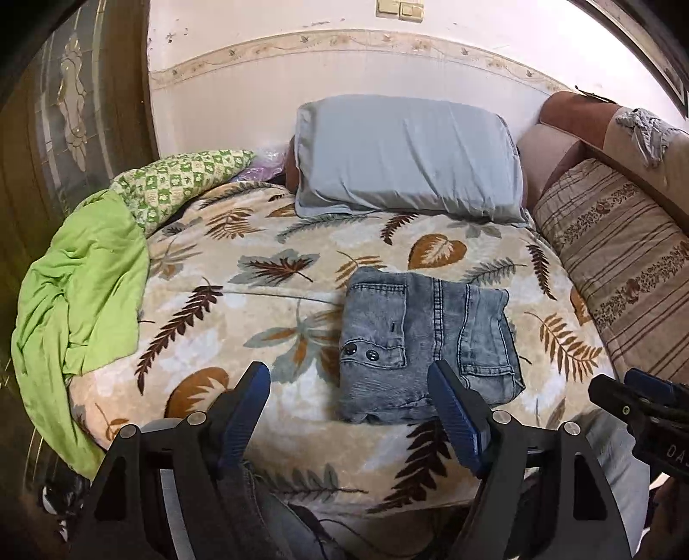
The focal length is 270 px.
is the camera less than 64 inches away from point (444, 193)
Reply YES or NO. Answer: YES
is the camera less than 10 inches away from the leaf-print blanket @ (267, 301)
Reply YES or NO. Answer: NO
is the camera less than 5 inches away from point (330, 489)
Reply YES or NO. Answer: NO
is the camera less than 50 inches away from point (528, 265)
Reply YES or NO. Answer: YES
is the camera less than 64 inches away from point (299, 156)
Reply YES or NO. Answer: YES
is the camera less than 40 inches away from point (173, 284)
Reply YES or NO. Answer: YES
